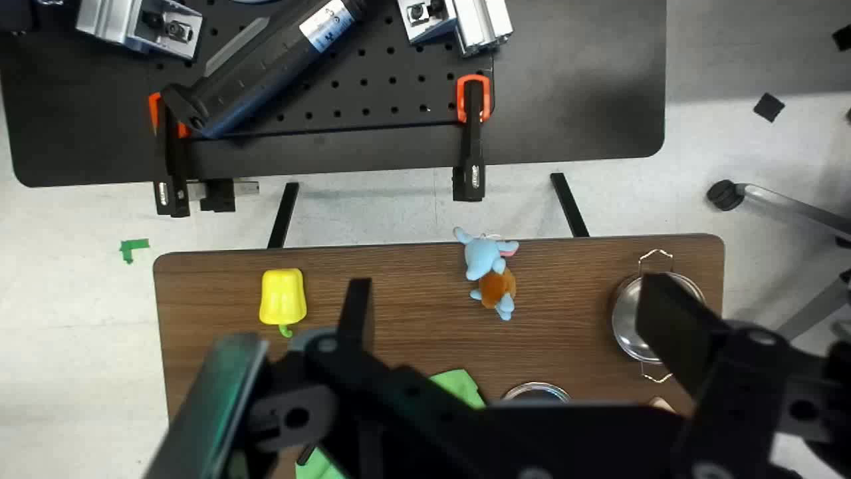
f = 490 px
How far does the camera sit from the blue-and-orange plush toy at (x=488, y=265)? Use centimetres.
Roughly 52.1 centimetres.
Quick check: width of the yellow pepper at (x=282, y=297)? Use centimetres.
Roughly 4.9 centimetres.
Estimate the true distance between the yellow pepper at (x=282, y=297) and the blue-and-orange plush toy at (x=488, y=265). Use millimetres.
Roughly 222 millimetres.
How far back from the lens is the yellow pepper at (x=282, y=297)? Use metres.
Roughly 0.518 metres.
